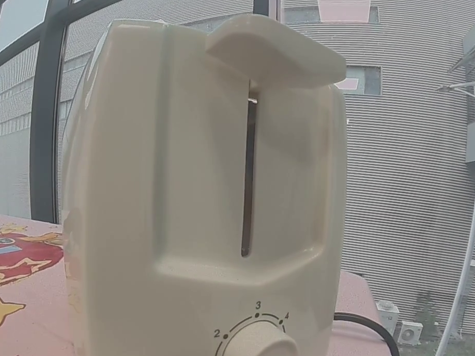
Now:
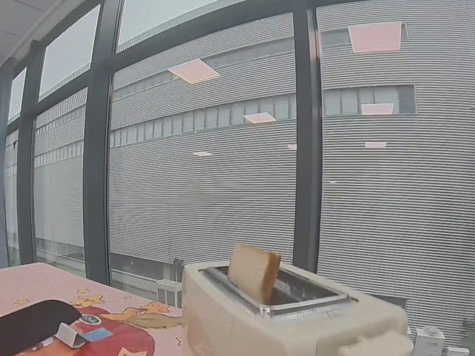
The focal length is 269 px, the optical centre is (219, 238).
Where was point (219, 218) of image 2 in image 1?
hidden
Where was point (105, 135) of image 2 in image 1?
[56, 90]
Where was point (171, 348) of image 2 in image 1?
hidden
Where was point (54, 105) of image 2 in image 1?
[5, 62]
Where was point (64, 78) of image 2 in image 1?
[18, 35]
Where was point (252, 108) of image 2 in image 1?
hidden
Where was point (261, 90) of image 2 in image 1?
hidden
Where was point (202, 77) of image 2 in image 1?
hidden
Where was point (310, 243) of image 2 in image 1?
hidden
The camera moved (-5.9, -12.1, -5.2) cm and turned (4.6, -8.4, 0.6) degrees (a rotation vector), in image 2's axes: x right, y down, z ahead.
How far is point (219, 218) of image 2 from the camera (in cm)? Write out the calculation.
Match in image 1: hidden, so can't triangulate
Depth by eye: about 138.5 cm
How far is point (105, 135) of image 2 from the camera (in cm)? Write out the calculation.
Match in image 1: (56, 90)
Lens distortion: too large to triangulate
Depth by eye: about 180.5 cm
